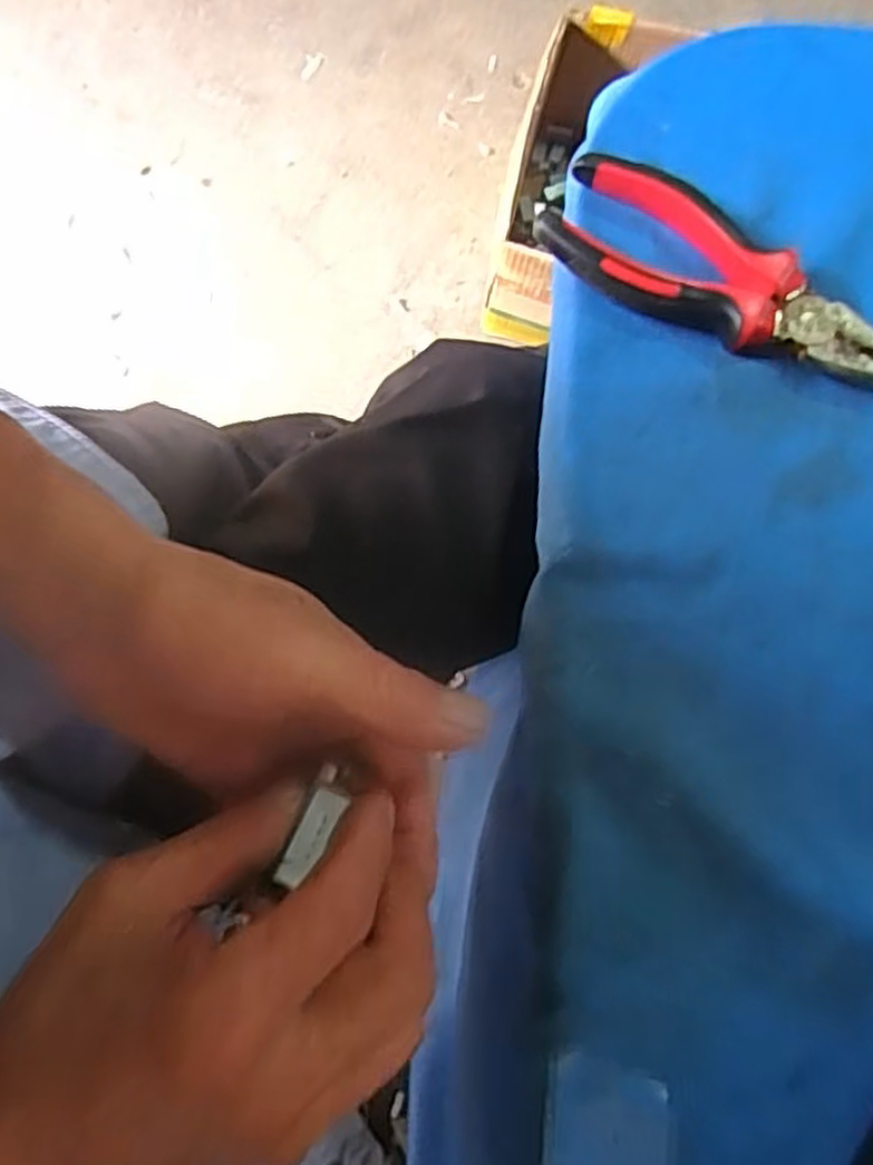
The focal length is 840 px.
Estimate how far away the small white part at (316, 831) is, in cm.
26.6
